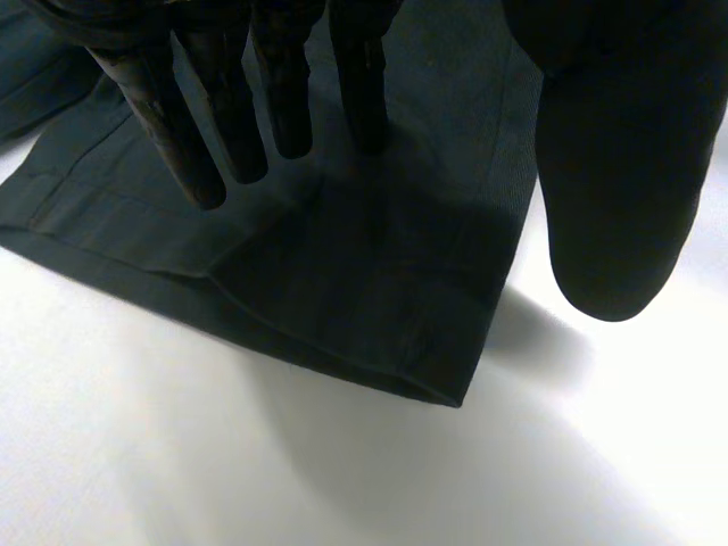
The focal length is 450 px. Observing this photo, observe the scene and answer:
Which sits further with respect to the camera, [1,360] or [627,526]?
[1,360]

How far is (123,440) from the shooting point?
0.218 metres

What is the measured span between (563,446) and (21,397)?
269mm

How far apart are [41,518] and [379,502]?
16.0cm

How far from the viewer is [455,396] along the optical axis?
0.198 metres

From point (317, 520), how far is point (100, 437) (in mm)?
117

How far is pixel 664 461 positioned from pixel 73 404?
27.8 centimetres

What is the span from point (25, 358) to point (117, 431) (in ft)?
0.239

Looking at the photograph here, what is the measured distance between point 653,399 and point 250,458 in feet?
0.595

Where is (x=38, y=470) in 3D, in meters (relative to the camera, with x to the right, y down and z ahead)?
(-0.161, 0.095, 0.218)

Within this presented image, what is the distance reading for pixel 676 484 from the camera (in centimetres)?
17.8

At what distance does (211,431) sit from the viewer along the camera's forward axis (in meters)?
0.213

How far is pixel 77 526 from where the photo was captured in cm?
20.5

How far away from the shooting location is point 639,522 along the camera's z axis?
174 millimetres

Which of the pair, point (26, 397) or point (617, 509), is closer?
point (617, 509)

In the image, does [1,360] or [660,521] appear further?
[1,360]

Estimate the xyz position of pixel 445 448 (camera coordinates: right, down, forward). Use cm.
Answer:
(3.5, 7.5, 19.5)

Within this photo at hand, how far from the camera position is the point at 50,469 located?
0.712ft

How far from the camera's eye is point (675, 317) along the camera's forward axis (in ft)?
0.669

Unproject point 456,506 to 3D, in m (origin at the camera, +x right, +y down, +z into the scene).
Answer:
(0.038, 0.096, 0.186)

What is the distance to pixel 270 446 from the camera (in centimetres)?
20.7
